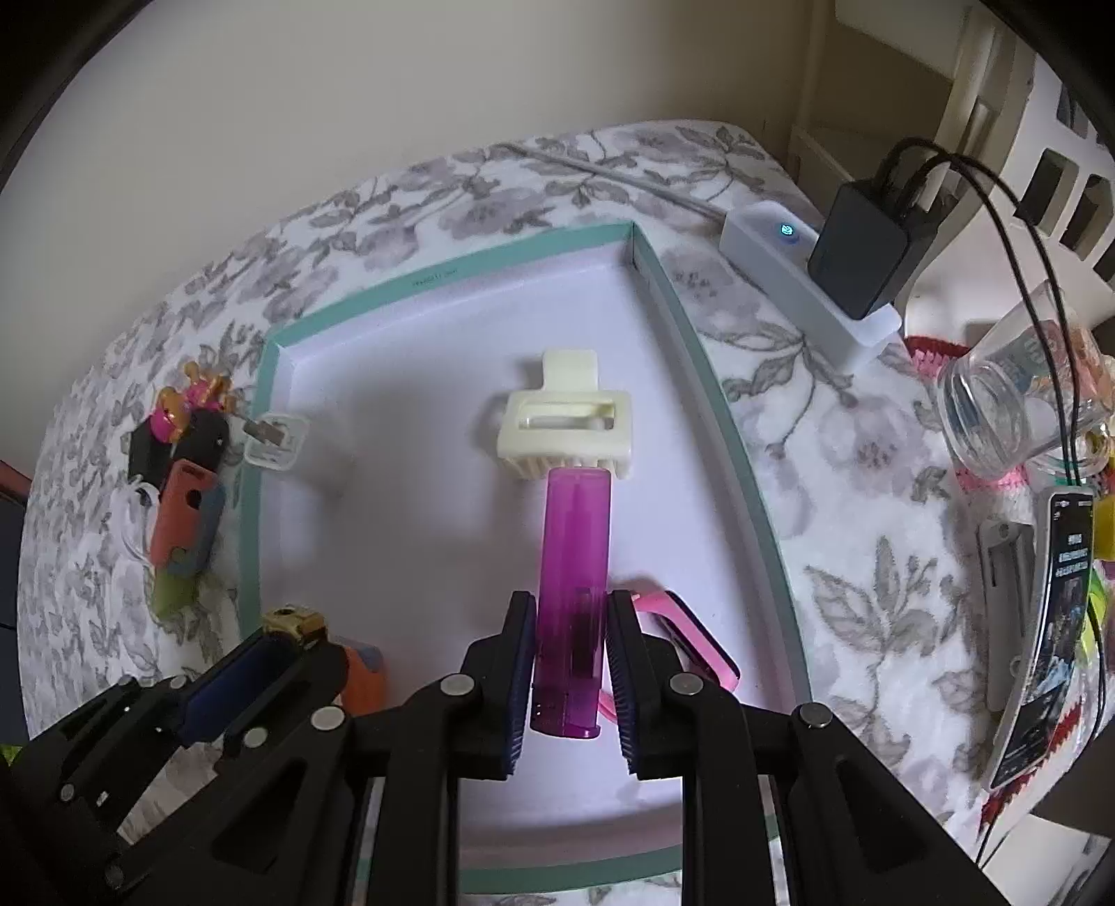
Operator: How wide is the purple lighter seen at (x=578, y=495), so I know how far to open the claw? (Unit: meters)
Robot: I'd estimate 0.019 meters.
